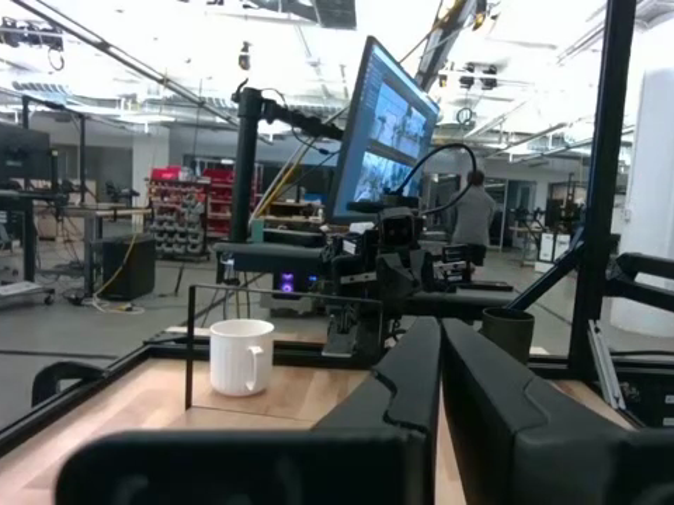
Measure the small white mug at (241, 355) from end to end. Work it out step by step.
True size ≈ 10.6 cm
Endpoints: (241, 319), (241, 396)
Apparent size = 396 − 319 = 77 px
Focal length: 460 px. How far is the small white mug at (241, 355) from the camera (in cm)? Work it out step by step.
Distance from the camera = focal length × true size / apparent size = 460 × 10.6 / 77 = 63.3 cm
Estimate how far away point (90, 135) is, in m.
5.199
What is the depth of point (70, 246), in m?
4.465
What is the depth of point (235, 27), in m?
4.712
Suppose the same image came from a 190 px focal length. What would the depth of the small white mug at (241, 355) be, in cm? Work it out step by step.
Distance from the camera = focal length × true size / apparent size = 190 × 10.6 / 77 = 26.2 cm
